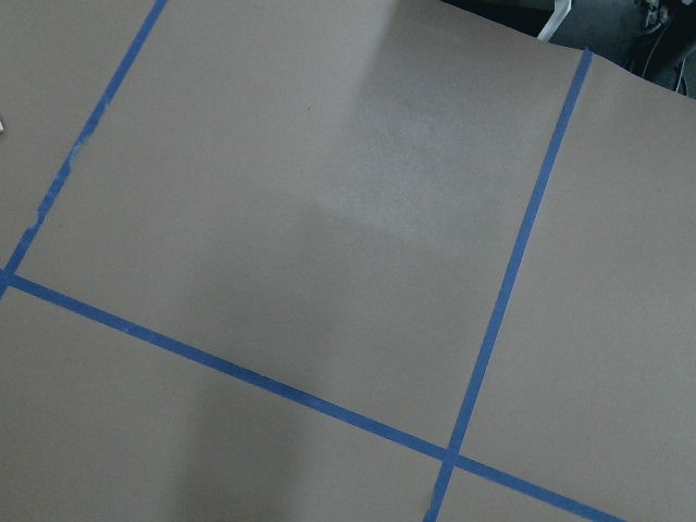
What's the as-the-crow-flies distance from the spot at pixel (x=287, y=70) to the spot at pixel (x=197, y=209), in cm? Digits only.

15.9

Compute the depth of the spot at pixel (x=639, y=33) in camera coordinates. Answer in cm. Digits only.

57.6

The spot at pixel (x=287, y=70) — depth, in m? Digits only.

0.480

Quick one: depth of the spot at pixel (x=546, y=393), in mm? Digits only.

432

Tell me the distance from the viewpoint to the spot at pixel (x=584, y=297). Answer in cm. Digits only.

45.1

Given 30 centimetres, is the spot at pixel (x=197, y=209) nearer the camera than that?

nope

